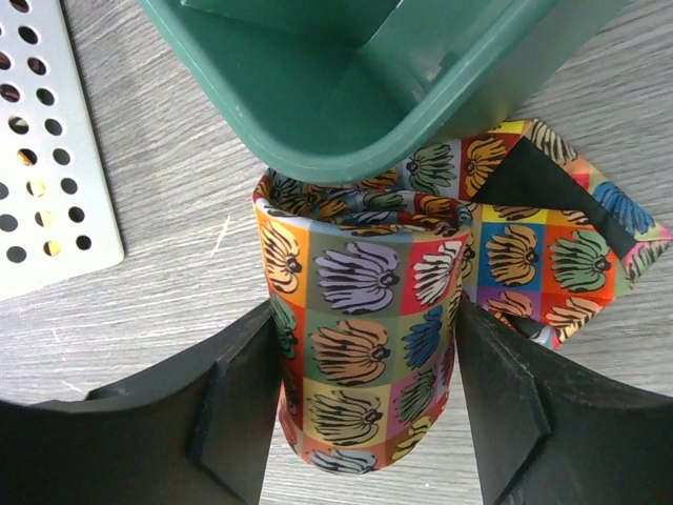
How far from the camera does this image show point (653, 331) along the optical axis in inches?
5.24

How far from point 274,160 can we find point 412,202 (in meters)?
0.053

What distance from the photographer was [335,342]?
0.109 meters

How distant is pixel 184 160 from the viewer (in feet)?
0.755

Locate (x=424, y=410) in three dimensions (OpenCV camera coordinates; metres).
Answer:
(0.025, 0.044, 0.125)

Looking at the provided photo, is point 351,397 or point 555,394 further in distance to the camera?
point 351,397

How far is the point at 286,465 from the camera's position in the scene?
9.25 inches

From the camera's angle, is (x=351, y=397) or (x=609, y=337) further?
(x=609, y=337)

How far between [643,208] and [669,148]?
1.8 centimetres

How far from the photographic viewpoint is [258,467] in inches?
4.50

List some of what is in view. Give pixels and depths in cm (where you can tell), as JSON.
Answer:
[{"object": "green tray", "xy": [354, 105], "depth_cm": 12.9}, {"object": "rolled tie", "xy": [365, 338]}]

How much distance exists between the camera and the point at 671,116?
0.394ft

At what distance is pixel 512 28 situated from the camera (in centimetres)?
6.4

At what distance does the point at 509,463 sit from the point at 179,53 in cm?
11.0

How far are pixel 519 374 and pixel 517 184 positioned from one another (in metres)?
0.081

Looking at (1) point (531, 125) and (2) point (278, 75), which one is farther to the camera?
(1) point (531, 125)

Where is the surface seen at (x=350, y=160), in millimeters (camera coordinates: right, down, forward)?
(3, -17, 83)

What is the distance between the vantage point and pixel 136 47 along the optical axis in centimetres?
23.3
